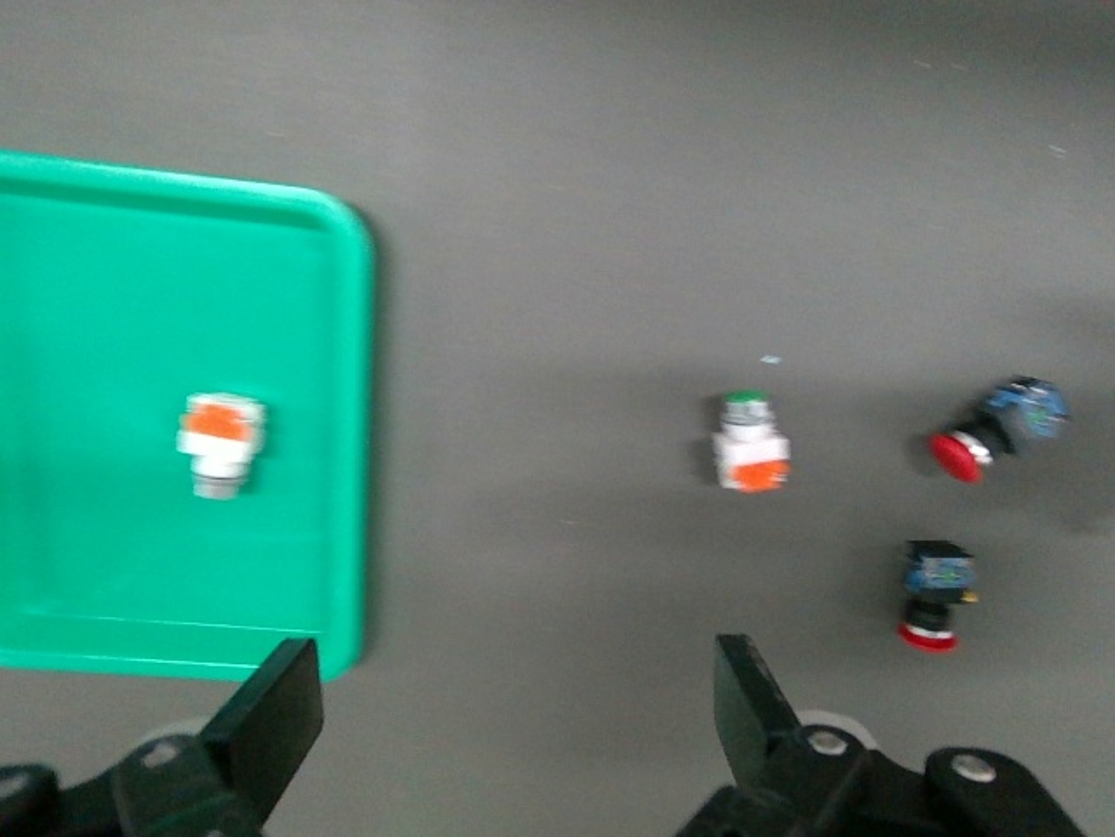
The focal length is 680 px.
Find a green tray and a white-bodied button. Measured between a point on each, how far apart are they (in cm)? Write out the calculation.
Green tray: pixel (340, 436), depth ~ 42.2 cm
White-bodied button: pixel (220, 443), depth ~ 41.7 cm
Gap in the image plane ~ 7.4 cm
Depth gap = 42.2 - 41.7 = 0.5 cm
Total distance = sqrt(gap in the image plane**2 + depth gap**2) = sqrt(7.4**2 + 0.5**2) = 7.4 cm
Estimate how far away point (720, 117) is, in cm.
40.6
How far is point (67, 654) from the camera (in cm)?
45.8
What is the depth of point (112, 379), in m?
0.431
